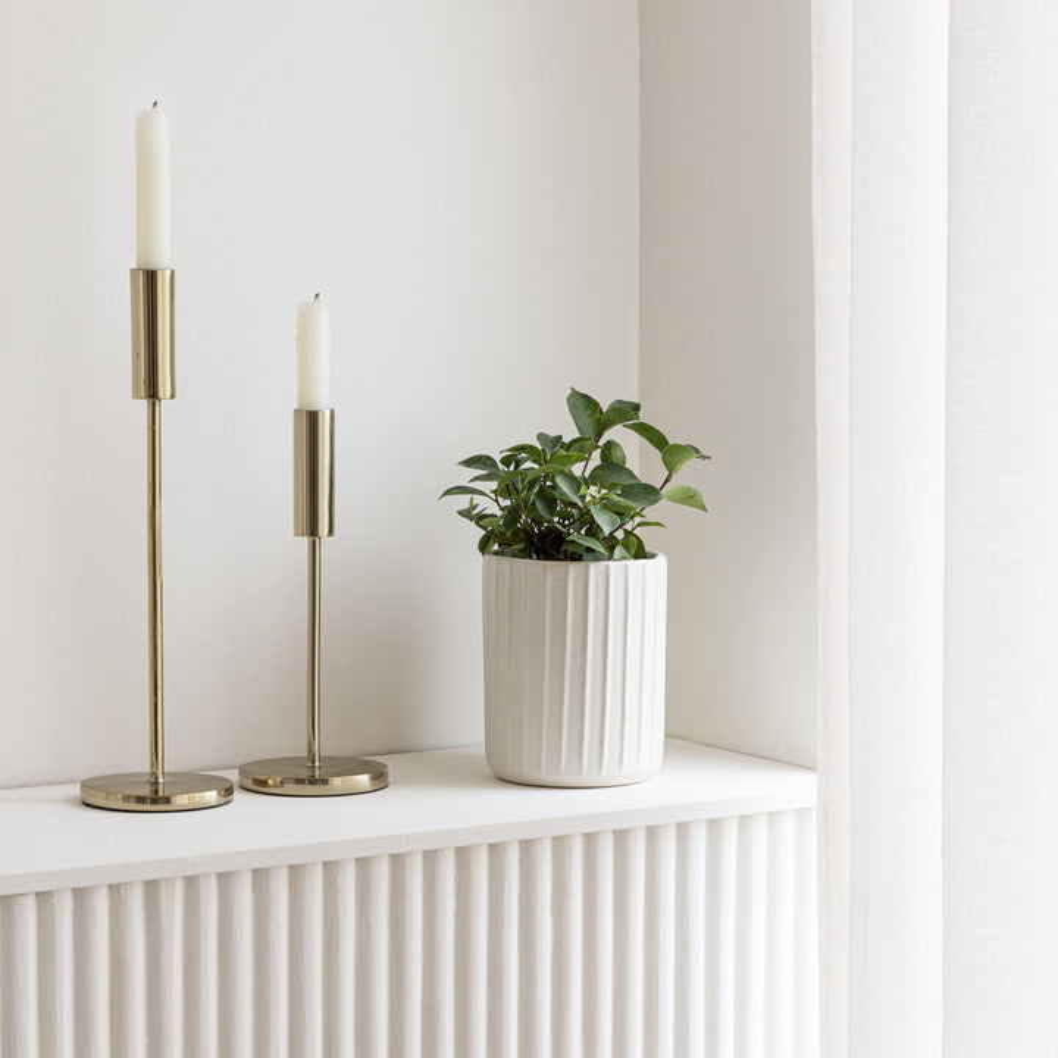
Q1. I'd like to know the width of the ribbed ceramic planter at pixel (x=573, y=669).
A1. 0.4 ft

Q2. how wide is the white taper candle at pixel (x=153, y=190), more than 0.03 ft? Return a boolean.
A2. true

